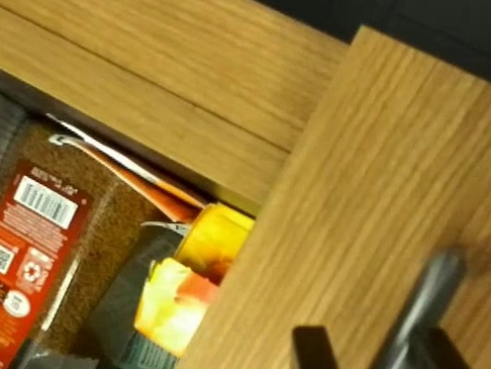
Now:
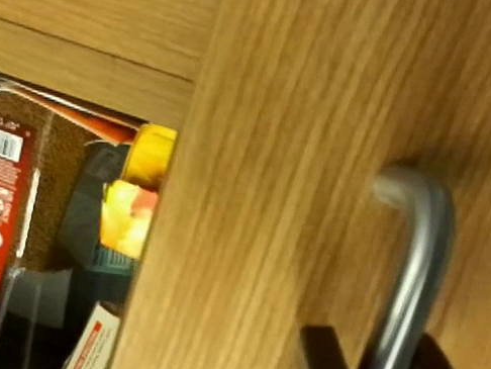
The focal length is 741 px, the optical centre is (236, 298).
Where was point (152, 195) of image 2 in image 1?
[203, 281]
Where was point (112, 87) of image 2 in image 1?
[184, 137]
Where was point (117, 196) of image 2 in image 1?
[164, 277]
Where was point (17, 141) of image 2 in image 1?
[71, 207]
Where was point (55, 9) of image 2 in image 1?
[140, 44]
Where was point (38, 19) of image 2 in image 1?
[119, 52]
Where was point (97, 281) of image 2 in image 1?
out of view
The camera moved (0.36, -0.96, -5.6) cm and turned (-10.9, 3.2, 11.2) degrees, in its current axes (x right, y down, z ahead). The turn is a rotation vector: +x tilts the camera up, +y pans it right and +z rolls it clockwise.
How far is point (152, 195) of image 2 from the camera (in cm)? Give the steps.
In image 1: (203, 281)
Lens distortion: small
With the camera's turn undone = (203, 281) rotated by (10.9, -3.2, -11.2) degrees = (144, 149)
Disparity in y = 149 − 195 = -46 px
Pixels from centre = 149 − 298 = -149 px
Depth = (focal length × move down − pixels from centre × move ahead) ÷ disparity = (741 × (-0.96) − (-149) × (-5.6)) ÷ (-46) = (-711.36 − 834.4) ÷ (-46) = -1545.76 ÷ (-46) = 33.6 cm
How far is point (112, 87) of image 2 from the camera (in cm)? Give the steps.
In image 1: (184, 137)
Lens distortion: small
With the camera's turn undone = (184, 137) rotated by (10.9, -3.2, -11.2) degrees = (91, -1)
Disparity in y = -1 − 87 = -88 px
Pixels from centre = -1 − 298 = -299 px
Depth = (focal length × move down − pixels from centre × move ahead) ÷ disparity = (741 × (-0.96) − (-299) × (-5.6)) ÷ (-88) = (-711.36 − 1674.4) ÷ (-88) = -2385.76 ÷ (-88) = 27.1 cm
